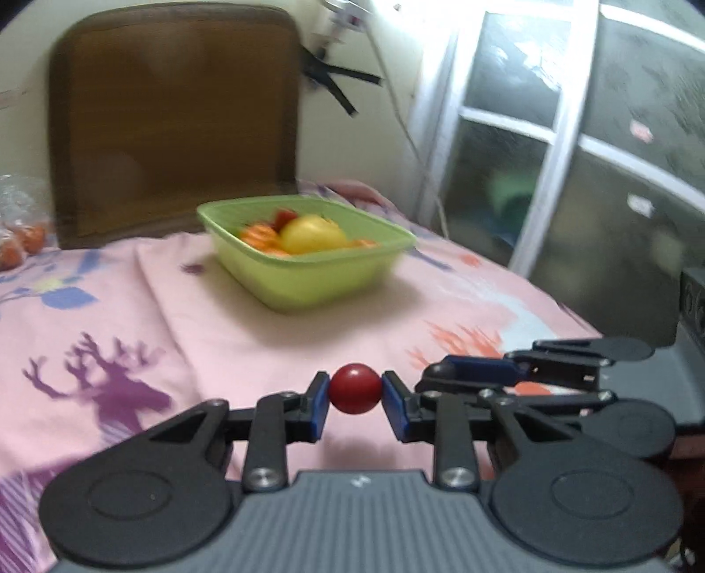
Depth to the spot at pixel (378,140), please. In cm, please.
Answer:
Roughly 60.6 cm.
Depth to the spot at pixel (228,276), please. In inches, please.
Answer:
Roughly 11.1 in.
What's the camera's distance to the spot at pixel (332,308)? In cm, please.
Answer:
Roughly 27.0 cm.
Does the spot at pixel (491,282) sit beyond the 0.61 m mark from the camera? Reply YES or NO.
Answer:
NO.
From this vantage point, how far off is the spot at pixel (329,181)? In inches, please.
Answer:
Roughly 22.8 in.
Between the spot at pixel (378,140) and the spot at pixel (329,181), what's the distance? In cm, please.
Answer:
Roughly 14.2 cm.
